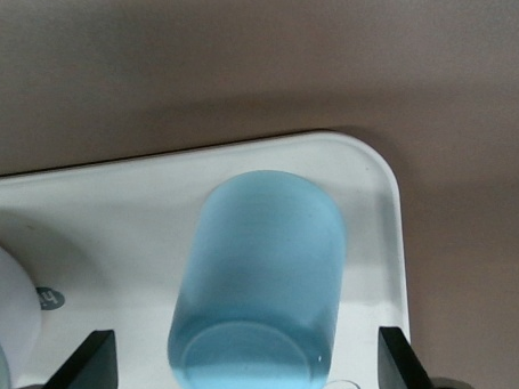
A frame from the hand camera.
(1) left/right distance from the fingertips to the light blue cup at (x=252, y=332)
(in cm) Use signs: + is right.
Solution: +0.3
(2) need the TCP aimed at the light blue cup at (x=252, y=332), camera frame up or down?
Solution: up
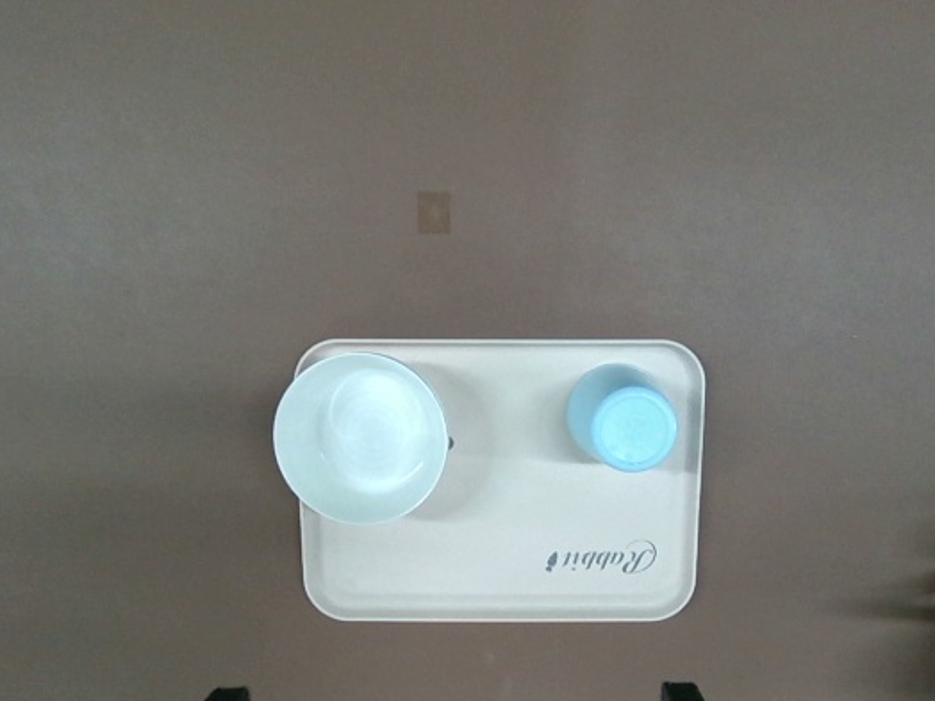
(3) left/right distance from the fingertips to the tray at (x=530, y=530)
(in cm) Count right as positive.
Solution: +3.1
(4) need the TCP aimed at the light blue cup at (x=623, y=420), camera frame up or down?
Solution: up
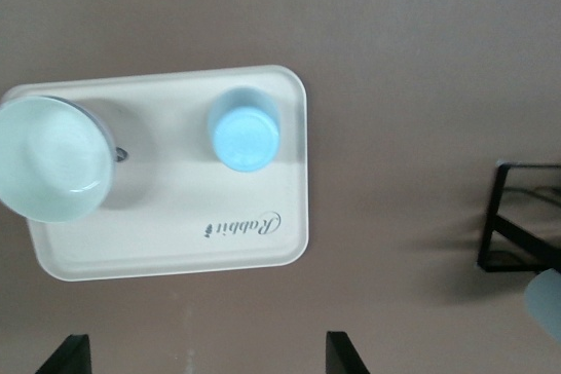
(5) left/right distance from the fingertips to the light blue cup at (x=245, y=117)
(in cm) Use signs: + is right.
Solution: +1.8
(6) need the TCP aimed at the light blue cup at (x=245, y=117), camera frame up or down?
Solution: up
